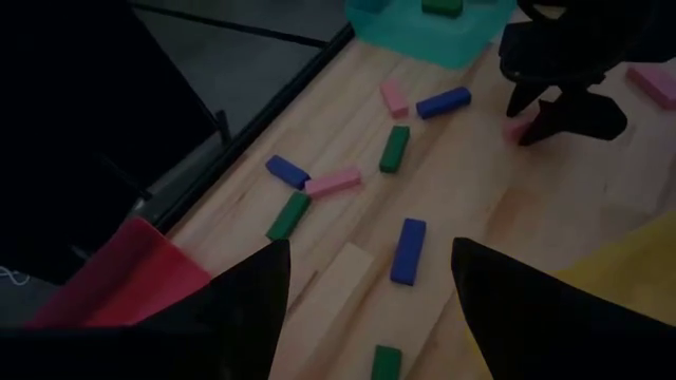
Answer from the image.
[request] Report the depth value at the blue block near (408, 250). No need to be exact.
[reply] The depth is 388 millimetres.
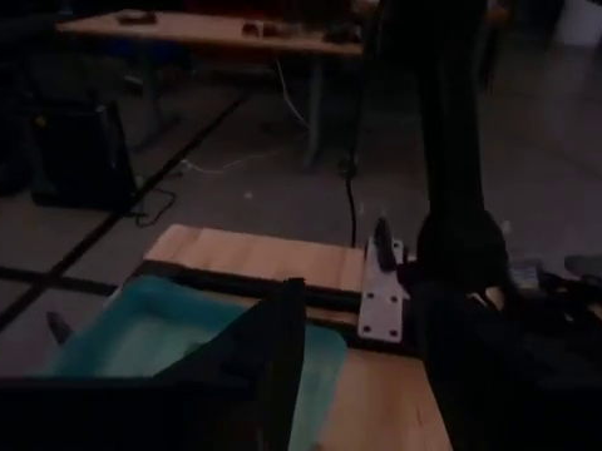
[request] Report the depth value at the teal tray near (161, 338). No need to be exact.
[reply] The depth is 473 millimetres.
